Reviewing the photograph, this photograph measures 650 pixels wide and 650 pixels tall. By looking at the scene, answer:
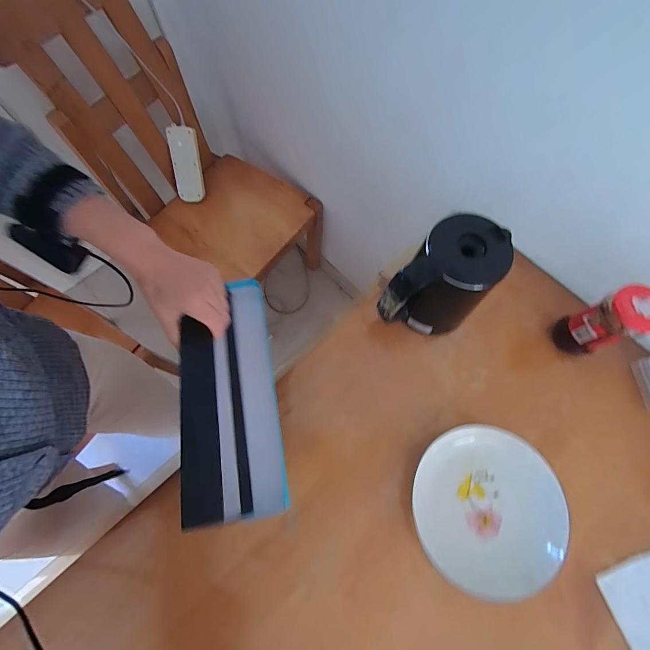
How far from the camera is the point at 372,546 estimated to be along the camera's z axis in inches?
17.43

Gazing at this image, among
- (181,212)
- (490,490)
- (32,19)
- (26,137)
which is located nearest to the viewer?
(26,137)

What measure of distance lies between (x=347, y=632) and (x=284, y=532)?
13.4 centimetres

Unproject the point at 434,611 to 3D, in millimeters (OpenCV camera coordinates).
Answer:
(135, 356, 408)

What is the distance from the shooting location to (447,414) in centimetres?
51.7

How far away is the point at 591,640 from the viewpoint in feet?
1.382

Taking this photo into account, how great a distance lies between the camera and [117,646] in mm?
413

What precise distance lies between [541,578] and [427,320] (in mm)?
349

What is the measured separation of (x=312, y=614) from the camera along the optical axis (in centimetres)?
41.7

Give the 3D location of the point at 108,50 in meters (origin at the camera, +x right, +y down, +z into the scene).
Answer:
(-0.528, -0.669, 0.802)

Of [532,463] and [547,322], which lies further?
[547,322]

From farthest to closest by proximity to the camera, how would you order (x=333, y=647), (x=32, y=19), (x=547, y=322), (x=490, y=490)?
(x=32, y=19) → (x=547, y=322) → (x=490, y=490) → (x=333, y=647)

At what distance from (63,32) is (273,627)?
1.212 meters

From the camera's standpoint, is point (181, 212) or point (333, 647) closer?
point (333, 647)

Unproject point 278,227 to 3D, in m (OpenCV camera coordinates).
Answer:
(-0.151, -0.316, 1.064)

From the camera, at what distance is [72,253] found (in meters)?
0.365

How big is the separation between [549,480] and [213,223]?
41.62 inches

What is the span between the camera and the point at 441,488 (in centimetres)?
45.6

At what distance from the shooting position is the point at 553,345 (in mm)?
553

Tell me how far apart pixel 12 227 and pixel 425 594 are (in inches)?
25.52

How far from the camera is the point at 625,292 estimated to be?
0.428 m

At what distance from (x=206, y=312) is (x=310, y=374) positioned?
0.742 ft

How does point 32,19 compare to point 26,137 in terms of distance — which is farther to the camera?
point 32,19
